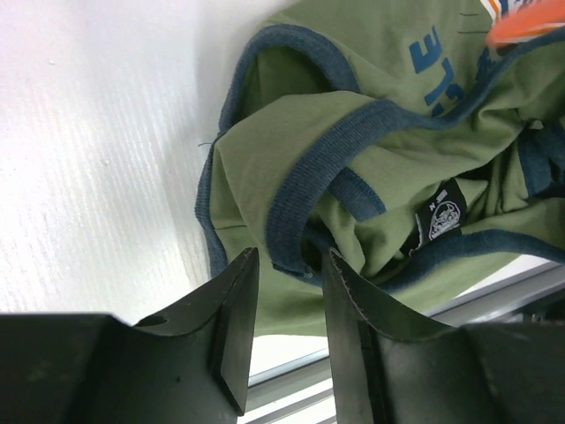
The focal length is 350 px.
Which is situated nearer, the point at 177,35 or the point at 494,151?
the point at 177,35

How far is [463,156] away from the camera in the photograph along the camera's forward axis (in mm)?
196

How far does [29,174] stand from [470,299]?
35.1 centimetres

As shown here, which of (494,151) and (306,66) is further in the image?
(494,151)

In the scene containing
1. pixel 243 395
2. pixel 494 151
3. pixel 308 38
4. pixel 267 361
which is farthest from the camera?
pixel 267 361

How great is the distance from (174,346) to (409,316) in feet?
0.171

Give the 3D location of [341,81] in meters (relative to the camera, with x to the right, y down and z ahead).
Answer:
(0.025, -0.060, 0.158)

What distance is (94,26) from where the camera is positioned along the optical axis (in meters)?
0.164

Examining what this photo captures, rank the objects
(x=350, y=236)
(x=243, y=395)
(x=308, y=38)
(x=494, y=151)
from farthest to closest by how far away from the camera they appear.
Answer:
(x=494, y=151) > (x=350, y=236) > (x=308, y=38) > (x=243, y=395)

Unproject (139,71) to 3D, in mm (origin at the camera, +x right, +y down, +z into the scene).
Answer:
(-76, -72, 175)

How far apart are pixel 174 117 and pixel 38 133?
0.213 feet

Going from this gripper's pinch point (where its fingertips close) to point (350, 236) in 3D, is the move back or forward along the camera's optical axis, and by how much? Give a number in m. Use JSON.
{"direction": "forward", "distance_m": 0.028}

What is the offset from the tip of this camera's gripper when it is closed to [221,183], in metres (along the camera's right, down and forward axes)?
(-0.031, -0.033, 0.009)

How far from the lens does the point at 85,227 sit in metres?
0.184

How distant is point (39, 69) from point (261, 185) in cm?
12.1

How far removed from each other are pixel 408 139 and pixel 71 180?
6.92 inches

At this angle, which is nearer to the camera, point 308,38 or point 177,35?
point 308,38

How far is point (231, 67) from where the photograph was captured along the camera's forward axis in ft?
0.627

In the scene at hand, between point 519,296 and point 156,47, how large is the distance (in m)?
0.386

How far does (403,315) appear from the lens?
0.077m

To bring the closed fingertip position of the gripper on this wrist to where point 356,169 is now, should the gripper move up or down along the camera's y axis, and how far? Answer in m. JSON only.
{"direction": "up", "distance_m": 0.038}

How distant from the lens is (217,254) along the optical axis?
0.171 metres

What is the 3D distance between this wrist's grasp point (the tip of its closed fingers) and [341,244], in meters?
0.039

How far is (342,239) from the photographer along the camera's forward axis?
17.6 centimetres

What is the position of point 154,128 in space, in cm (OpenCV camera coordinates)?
(-7.1, -4.5, 18.5)

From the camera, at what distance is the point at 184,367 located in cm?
5.4

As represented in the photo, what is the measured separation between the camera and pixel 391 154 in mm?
160
